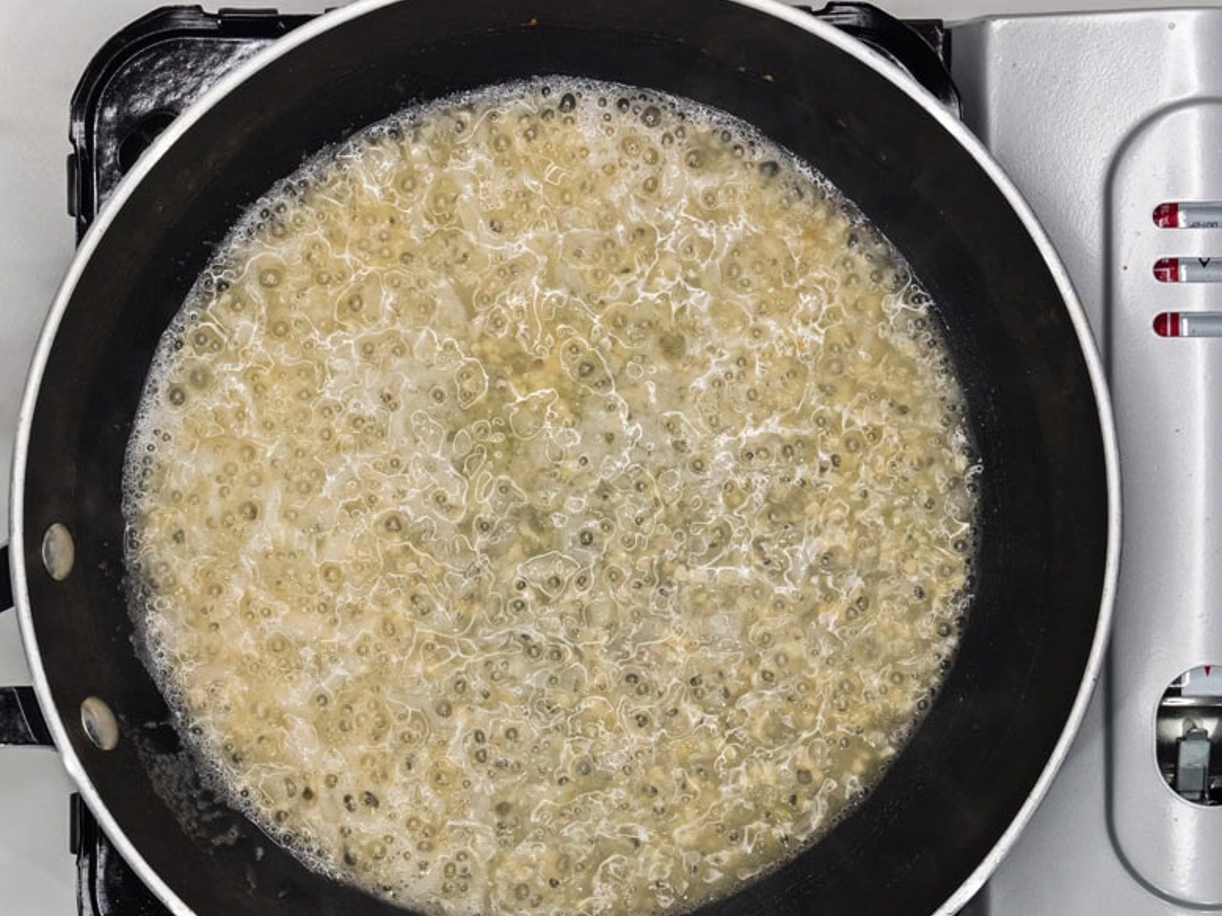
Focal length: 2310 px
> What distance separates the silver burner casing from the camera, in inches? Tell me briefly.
Estimated at 23.3 in.
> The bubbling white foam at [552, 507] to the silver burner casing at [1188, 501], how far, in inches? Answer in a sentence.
The distance is about 6.6 in.
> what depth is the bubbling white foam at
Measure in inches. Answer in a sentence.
The depth is 24.8 in.
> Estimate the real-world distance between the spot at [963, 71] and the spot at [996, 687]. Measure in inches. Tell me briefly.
Roughly 6.4 in in a straight line.
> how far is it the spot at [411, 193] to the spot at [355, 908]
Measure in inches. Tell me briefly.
7.8 in
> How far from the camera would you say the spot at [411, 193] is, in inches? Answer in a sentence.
The spot at [411, 193] sits about 25.0 in away.
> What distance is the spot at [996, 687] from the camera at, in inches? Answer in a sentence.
It's about 24.4 in away.
